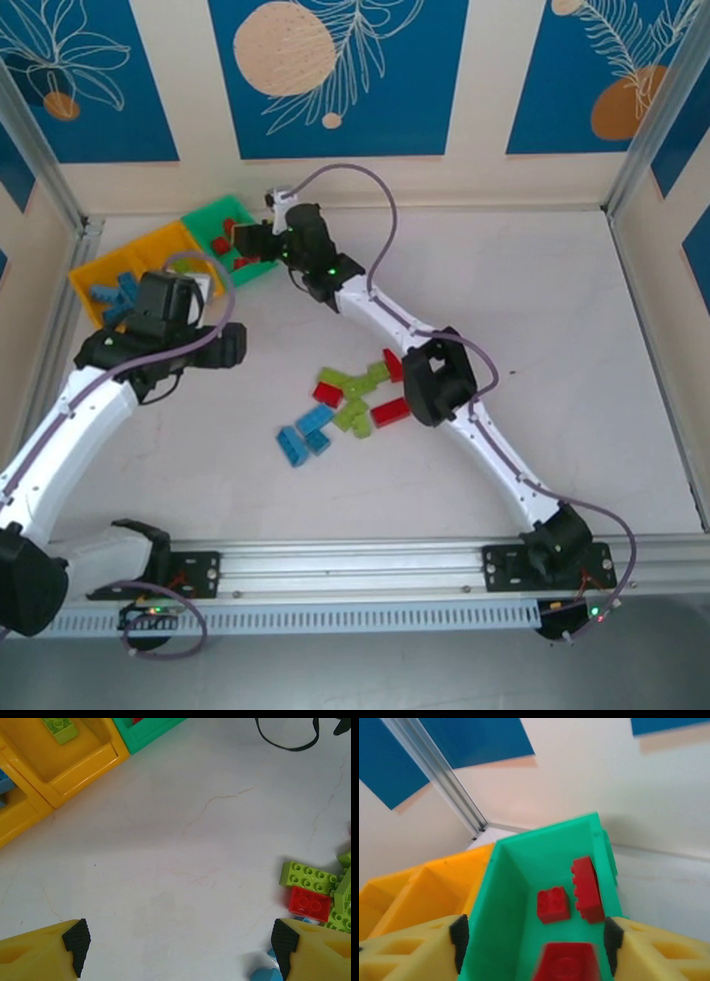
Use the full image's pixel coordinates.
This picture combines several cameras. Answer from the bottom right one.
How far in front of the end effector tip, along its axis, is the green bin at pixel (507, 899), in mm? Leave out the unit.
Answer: 111
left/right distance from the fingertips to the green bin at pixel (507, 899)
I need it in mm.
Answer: 29 to the left
